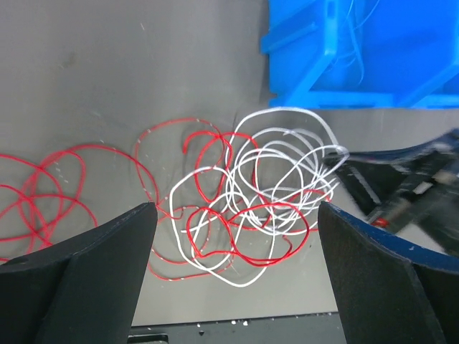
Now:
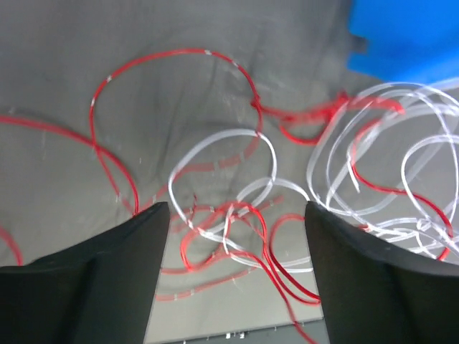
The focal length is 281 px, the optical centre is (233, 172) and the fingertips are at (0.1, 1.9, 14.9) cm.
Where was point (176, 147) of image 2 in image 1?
[180, 171]
